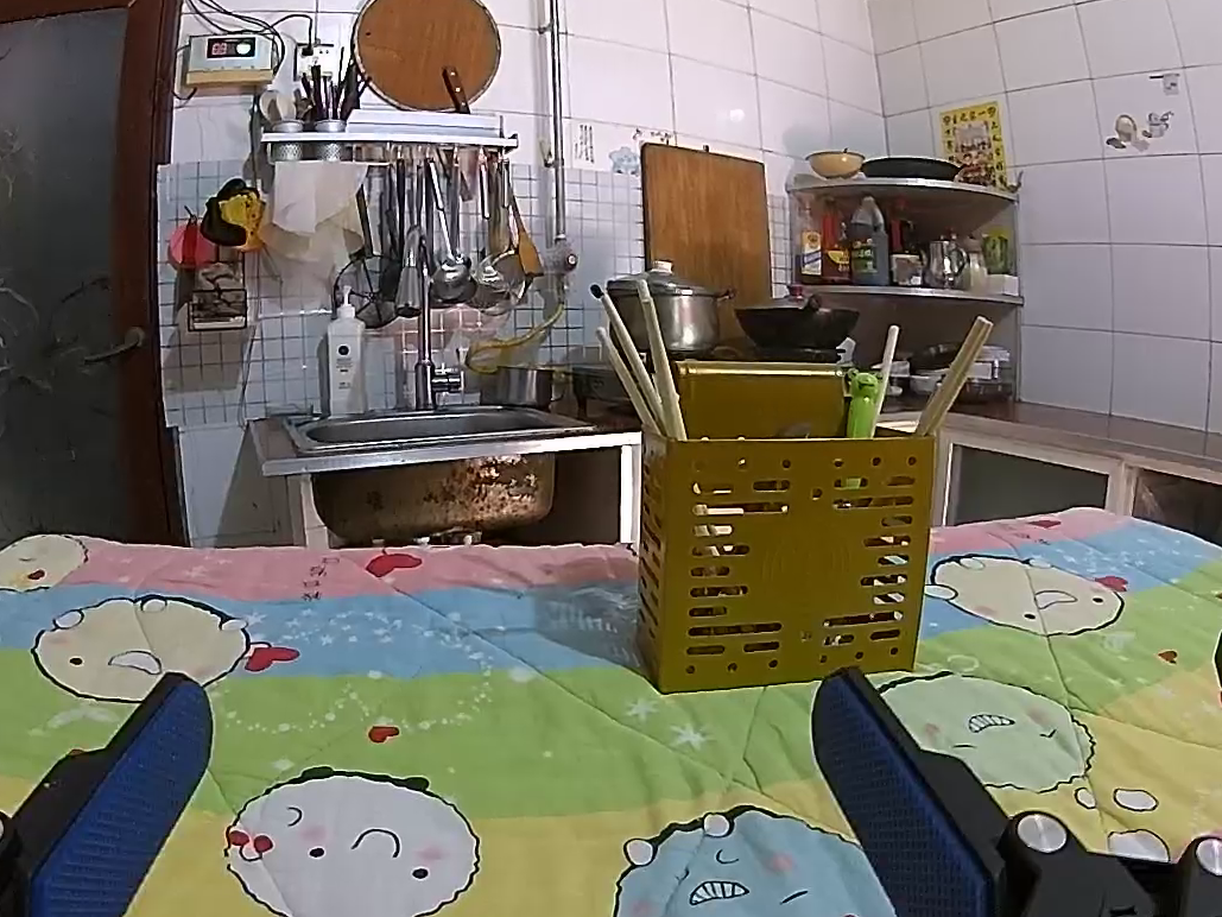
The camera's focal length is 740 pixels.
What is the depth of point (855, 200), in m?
1.938
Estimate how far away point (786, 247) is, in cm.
204.5
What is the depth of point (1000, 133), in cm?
172.4
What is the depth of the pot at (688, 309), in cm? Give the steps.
Real size ≈ 24.3 cm
Opposite edges: (609, 296), (719, 321)
Size in pixels = sqrt((719 - 609)^2 + (321 - 296)^2) = 113 px
Depth = focal length * real size / size in pixels = 740 * 24.3 / 113 = 159.1 cm
